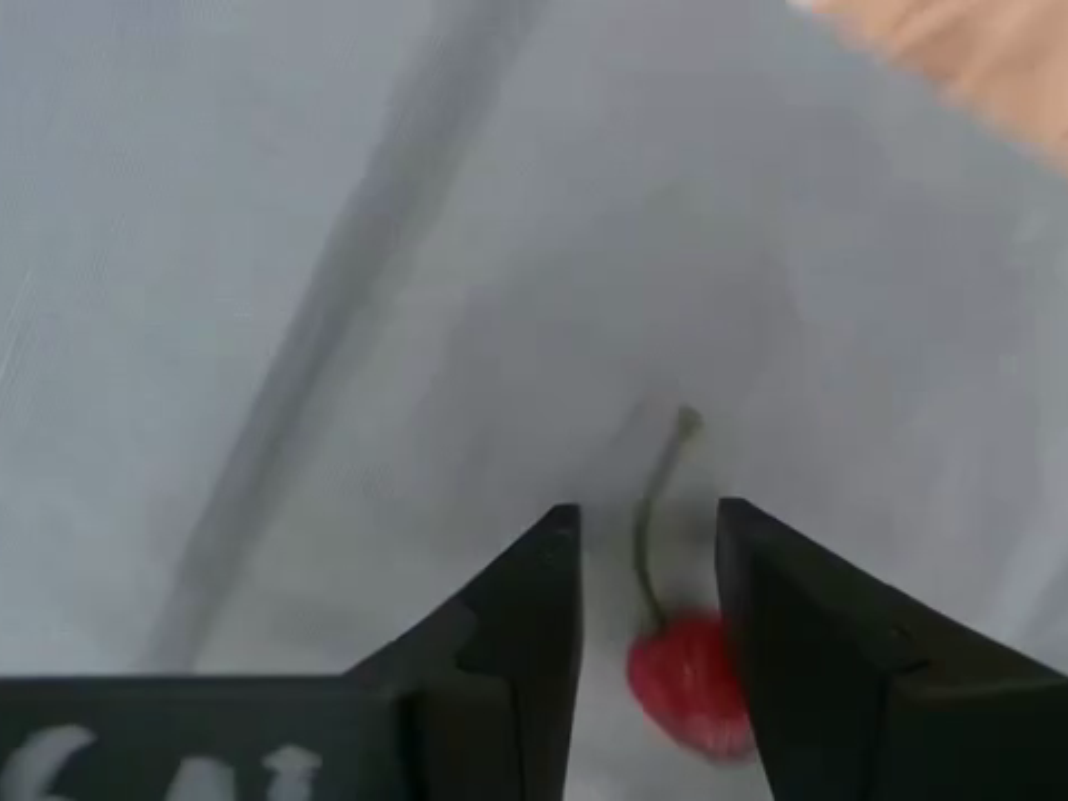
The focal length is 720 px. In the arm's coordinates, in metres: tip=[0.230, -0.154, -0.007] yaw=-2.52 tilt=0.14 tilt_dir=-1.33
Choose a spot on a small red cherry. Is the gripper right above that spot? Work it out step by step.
Small red cherry: pixel (688, 688)
Going straight down, the gripper lands at: (638, 511)
Error right in the image: about 0.007 m
Error up in the image: about -0.026 m
Image right, in the arm's axes = (cos(yaw), sin(yaw)) = (cos(-2.52), sin(-2.52)) = (-0.813, -0.582)
Image up, in the arm's axes = (-sin(yaw), cos(yaw)) = (0.582, -0.813)
Move = error right * image right + error up * image up = 0.007 * (-0.813, -0.582) + (-0.026) * (0.582, -0.813) = (-0.021, 0.017) m
Goal = tip + move = (0.230, -0.154) + (-0.021, 0.017) = (0.209, -0.137) m
Length of the move = sqrt((-0.021)^2 + 0.017^2) = 0.027 m
Lined up (within 0.02 m)? 0.027 >= 0.02, so no
